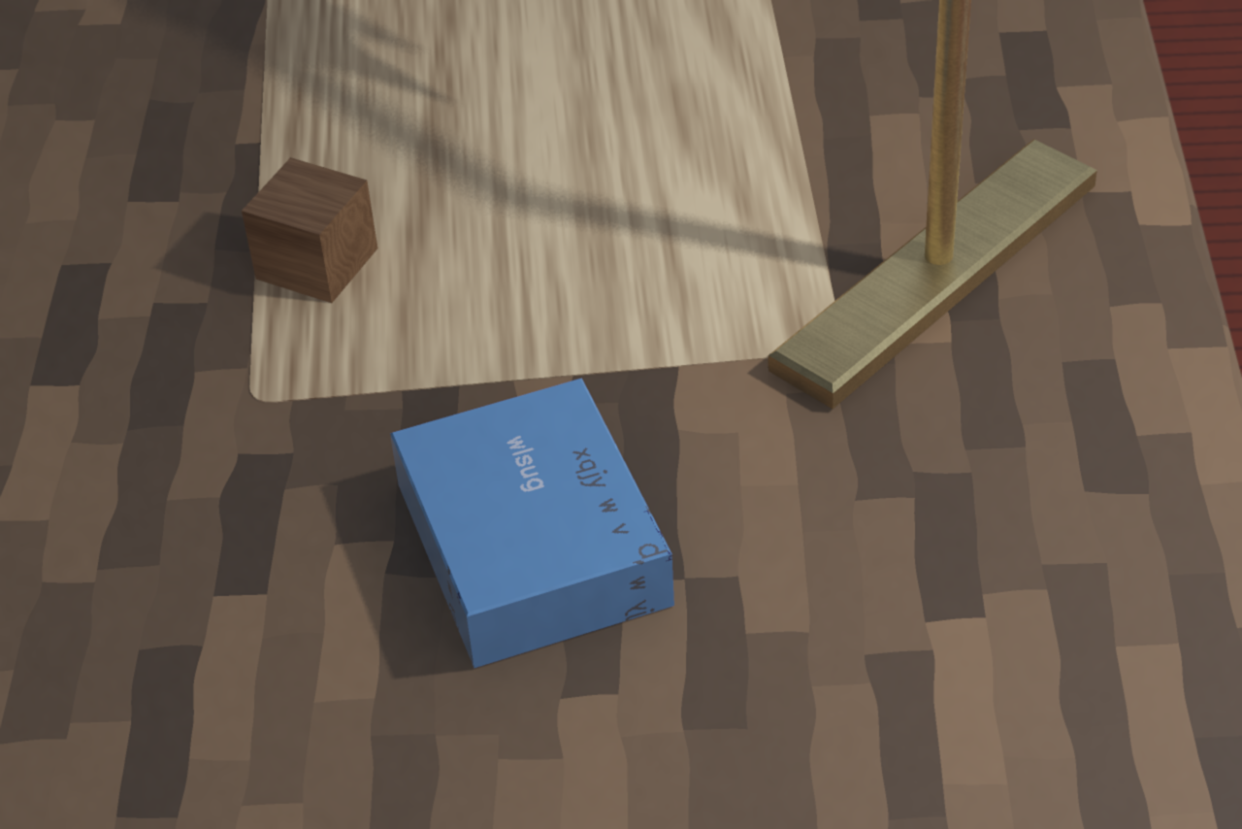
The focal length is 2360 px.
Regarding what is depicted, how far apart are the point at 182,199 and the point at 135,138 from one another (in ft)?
0.15

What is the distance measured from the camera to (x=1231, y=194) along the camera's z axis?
1.99 metres

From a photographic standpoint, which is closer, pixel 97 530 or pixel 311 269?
pixel 97 530

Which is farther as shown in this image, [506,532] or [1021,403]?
[1021,403]

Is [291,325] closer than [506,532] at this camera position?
No

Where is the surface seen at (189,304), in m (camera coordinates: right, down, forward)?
(-0.164, -0.042, 0.897)

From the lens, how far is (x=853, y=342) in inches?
33.40

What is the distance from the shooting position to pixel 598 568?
2.487 feet

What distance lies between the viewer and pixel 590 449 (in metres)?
0.80

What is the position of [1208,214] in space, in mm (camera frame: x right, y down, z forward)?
(490, -167, 1971)

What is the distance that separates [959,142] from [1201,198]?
1208mm

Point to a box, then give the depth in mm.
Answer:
(532, 521), 774 mm

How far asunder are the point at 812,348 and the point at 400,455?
0.16 meters

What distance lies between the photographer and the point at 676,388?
853 mm

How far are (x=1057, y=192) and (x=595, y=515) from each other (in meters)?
0.25

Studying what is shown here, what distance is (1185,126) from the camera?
2053 millimetres

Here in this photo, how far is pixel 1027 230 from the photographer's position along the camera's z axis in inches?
35.06

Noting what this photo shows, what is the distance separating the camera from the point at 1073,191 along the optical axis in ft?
2.97
